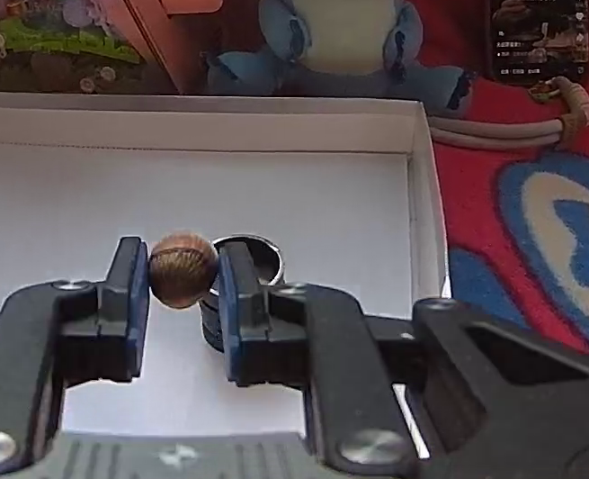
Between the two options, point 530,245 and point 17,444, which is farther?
point 530,245

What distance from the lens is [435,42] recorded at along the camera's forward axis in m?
0.427

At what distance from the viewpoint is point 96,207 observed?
0.334m

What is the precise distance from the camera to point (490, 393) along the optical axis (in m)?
0.073

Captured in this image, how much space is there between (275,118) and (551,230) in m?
0.155

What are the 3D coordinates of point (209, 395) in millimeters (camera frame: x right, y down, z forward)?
(-31, 60, 251)

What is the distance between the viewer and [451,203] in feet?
1.078

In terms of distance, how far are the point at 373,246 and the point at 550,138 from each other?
0.127m

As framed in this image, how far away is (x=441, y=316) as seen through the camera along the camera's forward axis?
0.095m

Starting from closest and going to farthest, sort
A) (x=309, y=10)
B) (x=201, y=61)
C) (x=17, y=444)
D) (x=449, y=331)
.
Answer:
(x=17, y=444), (x=449, y=331), (x=309, y=10), (x=201, y=61)

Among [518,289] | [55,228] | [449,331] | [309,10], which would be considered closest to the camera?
[449,331]

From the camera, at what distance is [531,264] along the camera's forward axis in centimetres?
29.3

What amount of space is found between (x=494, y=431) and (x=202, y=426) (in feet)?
0.625

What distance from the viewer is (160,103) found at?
35.7 centimetres

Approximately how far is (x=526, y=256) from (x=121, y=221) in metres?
0.194

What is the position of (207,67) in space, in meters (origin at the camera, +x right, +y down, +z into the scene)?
(-0.054, -0.107, 0.408)

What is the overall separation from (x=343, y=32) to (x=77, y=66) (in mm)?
166

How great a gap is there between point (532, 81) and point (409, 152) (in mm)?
130

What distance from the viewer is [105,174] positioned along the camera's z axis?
0.355 m

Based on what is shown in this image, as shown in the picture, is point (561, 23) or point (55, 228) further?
point (561, 23)

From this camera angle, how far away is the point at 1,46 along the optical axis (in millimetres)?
392

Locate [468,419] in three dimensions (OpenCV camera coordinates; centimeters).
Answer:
(2.0, 2.1, 7.4)

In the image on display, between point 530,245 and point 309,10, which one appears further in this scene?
point 309,10
